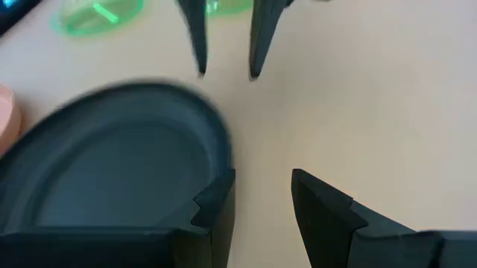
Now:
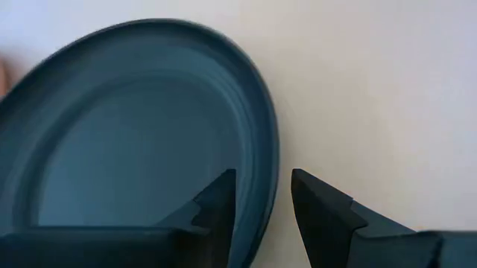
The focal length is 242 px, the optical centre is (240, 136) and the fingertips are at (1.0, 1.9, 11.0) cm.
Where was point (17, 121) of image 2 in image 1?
[33, 150]
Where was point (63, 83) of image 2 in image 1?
[75, 123]
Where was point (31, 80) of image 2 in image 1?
[47, 121]
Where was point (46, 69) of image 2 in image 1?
[61, 113]
